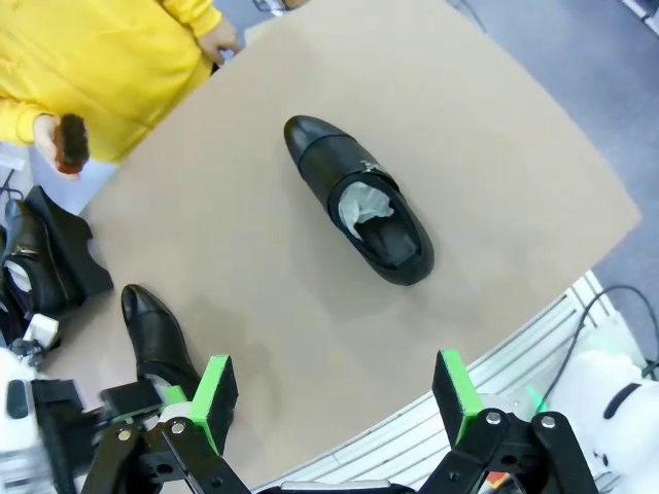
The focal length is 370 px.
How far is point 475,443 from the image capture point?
8.4 centimetres

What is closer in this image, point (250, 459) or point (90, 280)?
point (250, 459)

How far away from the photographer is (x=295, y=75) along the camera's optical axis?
0.53 metres

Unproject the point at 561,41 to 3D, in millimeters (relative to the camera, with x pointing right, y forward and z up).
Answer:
(1015, 1223, 932)

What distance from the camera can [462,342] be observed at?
0.43 metres

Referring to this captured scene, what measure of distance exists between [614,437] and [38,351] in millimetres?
580

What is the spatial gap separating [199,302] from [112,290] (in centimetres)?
19.7

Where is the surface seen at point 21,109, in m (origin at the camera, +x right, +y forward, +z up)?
(-0.579, 0.487, 0.271)

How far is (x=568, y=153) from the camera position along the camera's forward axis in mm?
412

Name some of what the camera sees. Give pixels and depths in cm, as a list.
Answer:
- black stand [72, 271]: 51.9 cm
- glossy shoe [27, 257]: 45.3 cm
- small brown brush [70, 143]: 50.1 cm

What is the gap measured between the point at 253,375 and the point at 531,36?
167.4cm

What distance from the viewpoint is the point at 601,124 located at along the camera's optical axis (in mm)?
1151

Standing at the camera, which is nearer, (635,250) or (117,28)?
(117,28)

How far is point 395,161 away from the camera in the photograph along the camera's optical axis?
0.47 meters

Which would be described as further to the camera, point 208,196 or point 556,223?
point 208,196

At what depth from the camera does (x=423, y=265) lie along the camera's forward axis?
382 millimetres

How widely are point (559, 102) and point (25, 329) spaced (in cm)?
177.8

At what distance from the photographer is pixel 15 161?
6.533ft
